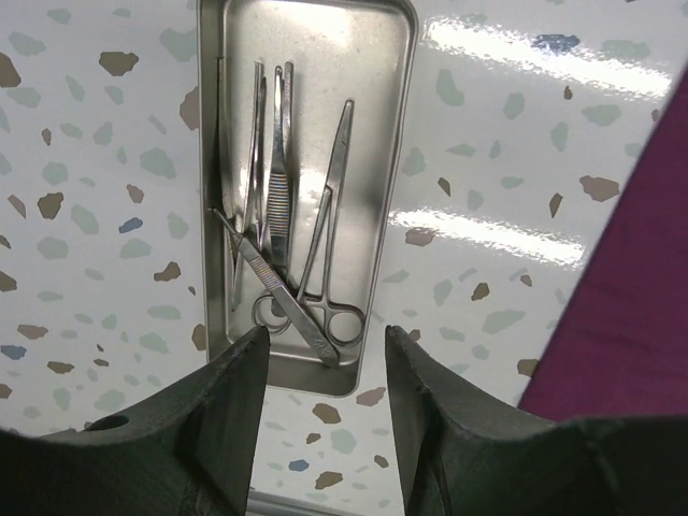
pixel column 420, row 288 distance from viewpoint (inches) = 9.4
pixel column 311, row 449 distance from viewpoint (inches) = 11.8
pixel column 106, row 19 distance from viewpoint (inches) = 7.6
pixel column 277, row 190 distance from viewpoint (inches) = 8.4
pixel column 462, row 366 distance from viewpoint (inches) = 10.2
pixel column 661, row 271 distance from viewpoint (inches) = 8.7
